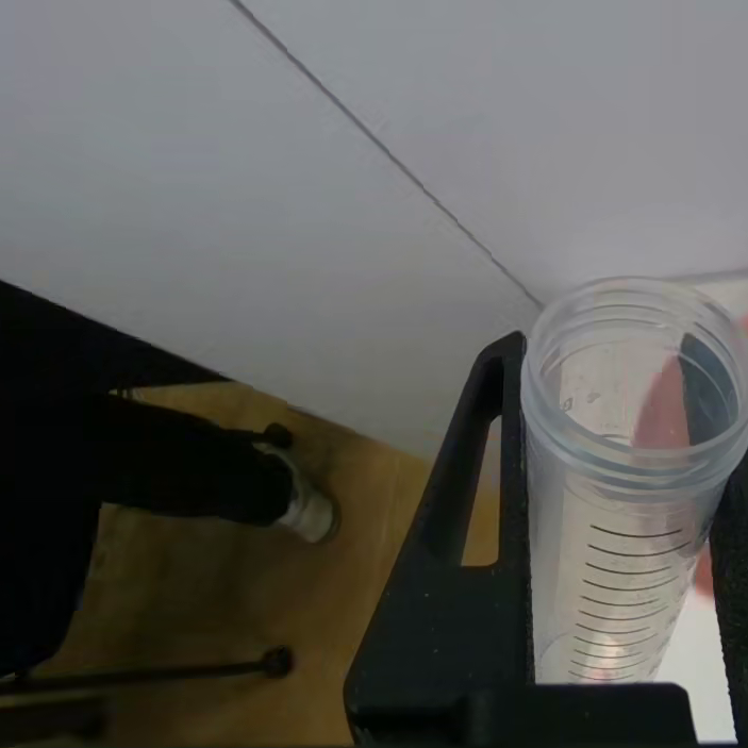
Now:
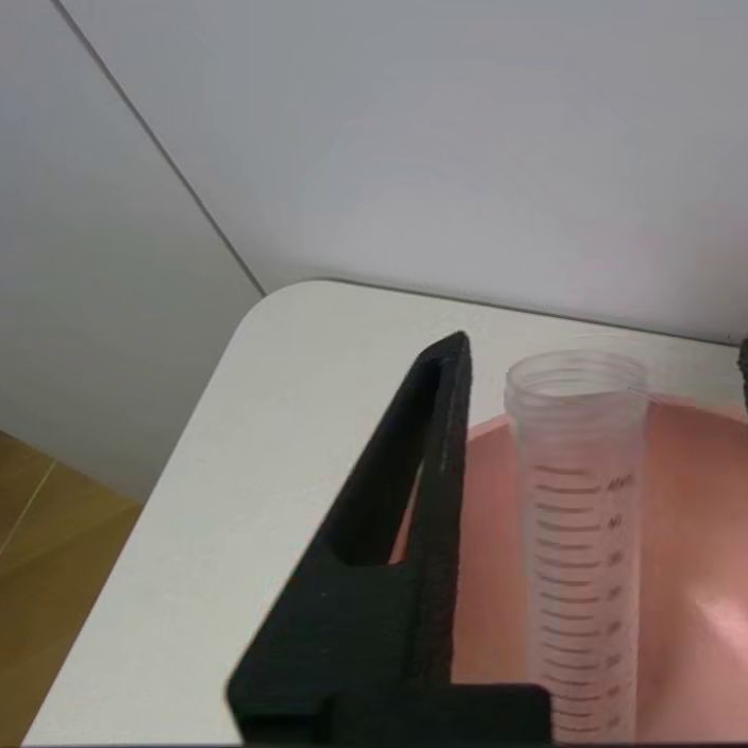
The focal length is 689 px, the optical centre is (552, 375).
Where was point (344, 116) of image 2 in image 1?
[576, 219]
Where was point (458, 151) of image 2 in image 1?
[636, 217]
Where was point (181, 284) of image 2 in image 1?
[497, 319]
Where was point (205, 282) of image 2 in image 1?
[510, 314]
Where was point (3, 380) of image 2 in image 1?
[388, 405]
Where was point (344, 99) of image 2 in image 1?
[575, 212]
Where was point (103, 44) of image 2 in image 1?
[462, 222]
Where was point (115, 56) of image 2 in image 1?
[467, 225]
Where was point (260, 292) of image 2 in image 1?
[541, 310]
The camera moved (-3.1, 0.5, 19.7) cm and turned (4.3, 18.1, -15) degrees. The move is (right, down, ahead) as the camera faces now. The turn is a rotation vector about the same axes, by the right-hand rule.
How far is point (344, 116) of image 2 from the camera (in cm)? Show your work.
In image 1: (576, 219)
Lens distortion: small
With the camera's turn undone = (576, 219) rotated by (-4.3, -18.1, 15) degrees = (391, 251)
Shift in y = 251 − 116 = 135 px
Pixels from centre = 251 − 375 = -124 px
Depth = (focal length × move down − pixels from centre × move ahead) / shift = (689 × 0.5 − (-124) × 19.7) / 135 = (344.5 − (-2442.8)) / 135 = 2787.3 / 135 = 20.6 cm
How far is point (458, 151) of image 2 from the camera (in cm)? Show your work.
In image 1: (636, 217)
Lens distortion: small
With the camera's turn undone = (636, 217) rotated by (-4.3, -18.1, 15) degrees = (450, 268)
Shift in y = 268 − 151 = 117 px
Pixels from centre = 268 − 375 = -107 px
Depth = (focal length × move down − pixels from centre × move ahead) / shift = (689 × 0.5 − (-107) × 19.7) / 117 = (344.5 − (-2107.9)) / 117 = 2452.4 / 117 = 21.0 cm
